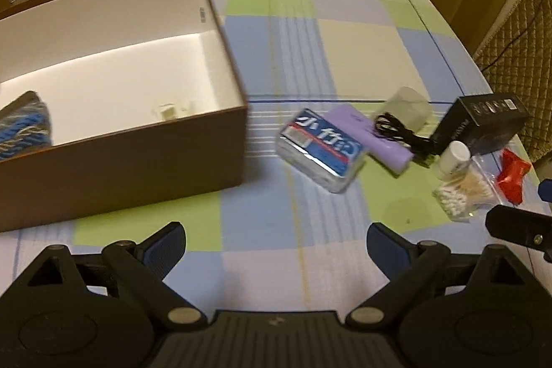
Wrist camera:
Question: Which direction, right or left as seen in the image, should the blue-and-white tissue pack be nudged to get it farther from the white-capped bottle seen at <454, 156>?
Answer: left

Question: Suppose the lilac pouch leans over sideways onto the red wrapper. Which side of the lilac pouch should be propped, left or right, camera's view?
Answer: right

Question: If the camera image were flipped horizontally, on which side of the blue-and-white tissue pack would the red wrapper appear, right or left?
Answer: left

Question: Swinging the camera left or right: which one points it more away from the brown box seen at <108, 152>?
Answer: right

